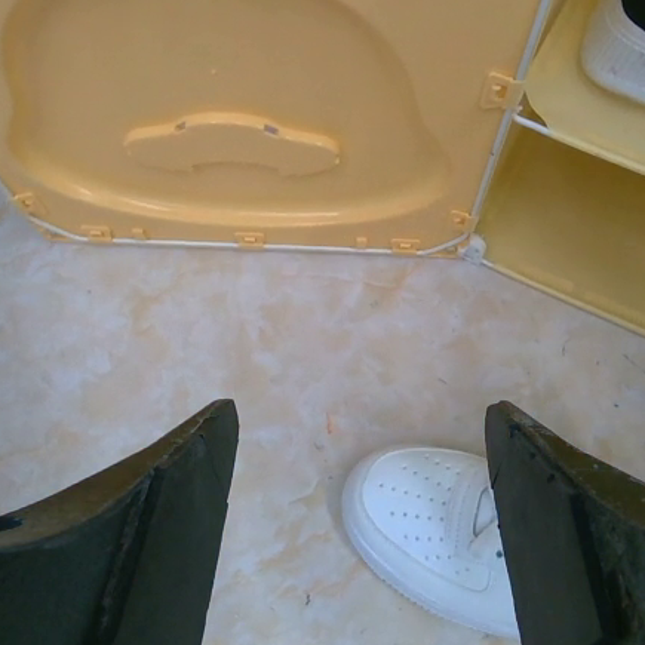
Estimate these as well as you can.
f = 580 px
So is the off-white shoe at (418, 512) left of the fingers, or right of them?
Right.
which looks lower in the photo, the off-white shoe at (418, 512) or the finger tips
The off-white shoe at (418, 512).
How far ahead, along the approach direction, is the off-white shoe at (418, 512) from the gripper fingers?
6.5 cm.
